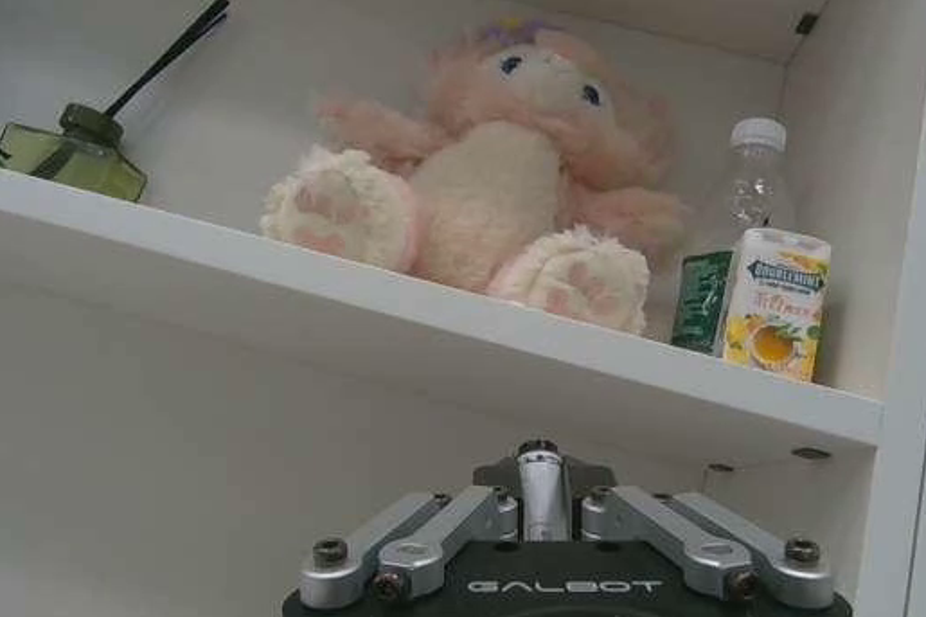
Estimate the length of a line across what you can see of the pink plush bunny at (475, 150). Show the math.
Actual size ≈ 23.4 cm
Endpoints: (324, 111), (679, 204)
Size in pixels = √((679 − 324)² + (204 − 111)²) = 367 px
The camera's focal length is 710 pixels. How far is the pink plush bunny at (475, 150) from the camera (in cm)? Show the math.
Depth = focal length × actual size ÷ size in pixels = 710 × 23.4 ÷ 367 = 45.3 cm
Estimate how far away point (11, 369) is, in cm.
52.5
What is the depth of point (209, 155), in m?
0.562
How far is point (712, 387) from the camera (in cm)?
27.4
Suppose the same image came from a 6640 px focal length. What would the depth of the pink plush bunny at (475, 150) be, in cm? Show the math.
Depth = focal length × actual size ÷ size in pixels = 6640 × 23.4 ÷ 367 = 423.4 cm
